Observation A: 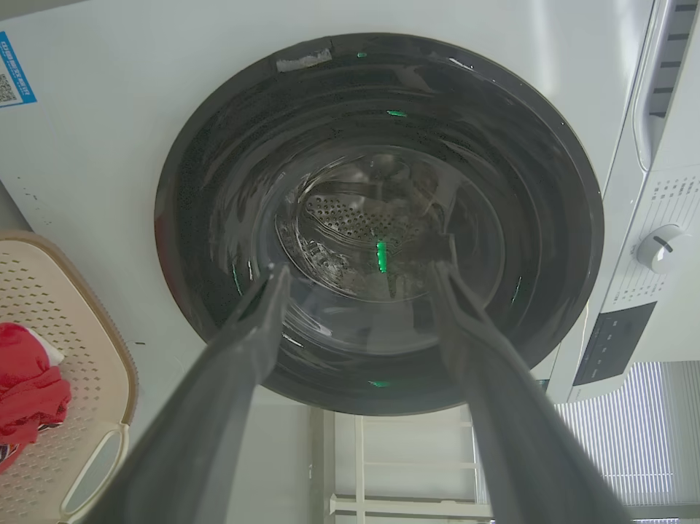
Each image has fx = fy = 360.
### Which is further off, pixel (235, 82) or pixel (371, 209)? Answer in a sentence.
Pixel (371, 209) is deeper.

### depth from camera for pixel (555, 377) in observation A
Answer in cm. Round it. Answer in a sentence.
I'd estimate 56 centimeters.

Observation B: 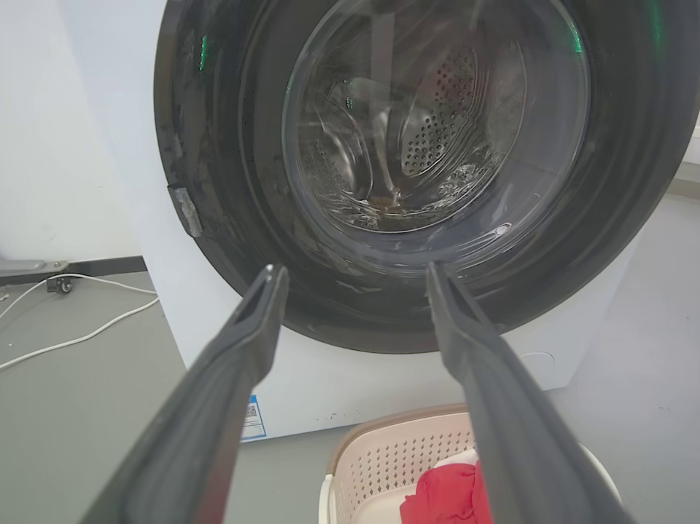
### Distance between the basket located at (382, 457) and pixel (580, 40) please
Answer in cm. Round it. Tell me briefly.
Approximately 53 centimeters.

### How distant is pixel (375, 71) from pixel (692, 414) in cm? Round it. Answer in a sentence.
I get 79 centimeters.

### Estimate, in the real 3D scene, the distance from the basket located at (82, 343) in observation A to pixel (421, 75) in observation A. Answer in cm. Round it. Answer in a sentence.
They're about 51 centimeters apart.

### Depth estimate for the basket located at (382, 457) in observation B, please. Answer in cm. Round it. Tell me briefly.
Close to 49 centimeters.

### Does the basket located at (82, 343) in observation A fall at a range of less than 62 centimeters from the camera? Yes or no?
yes

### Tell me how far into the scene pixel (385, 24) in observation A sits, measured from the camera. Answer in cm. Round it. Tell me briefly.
Looks like 30 centimeters.

